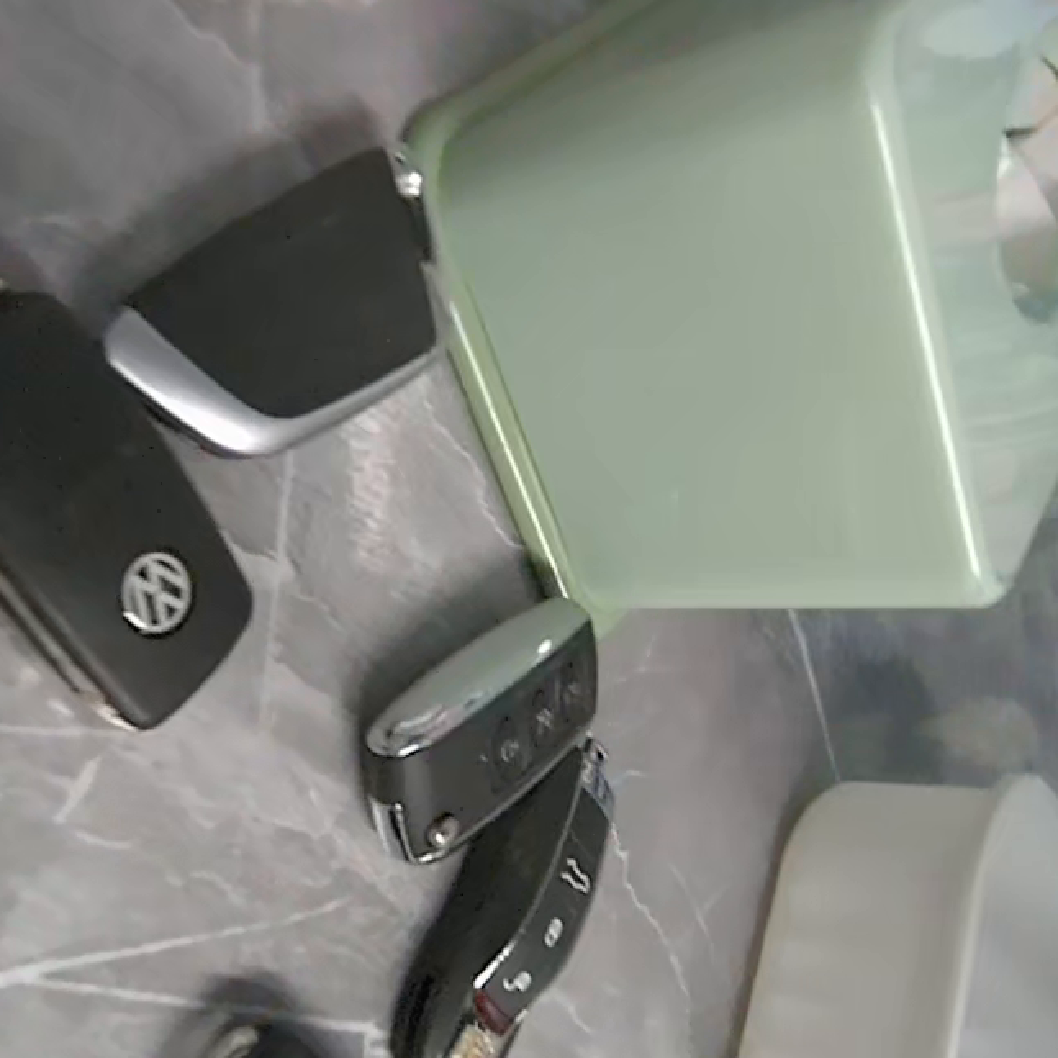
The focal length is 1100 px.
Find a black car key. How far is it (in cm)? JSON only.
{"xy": [526, 881], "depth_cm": 23.6}
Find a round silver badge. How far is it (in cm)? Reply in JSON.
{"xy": [154, 595], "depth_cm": 17.1}
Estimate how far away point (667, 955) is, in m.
0.307
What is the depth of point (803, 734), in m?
0.366
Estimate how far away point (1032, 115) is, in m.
0.263
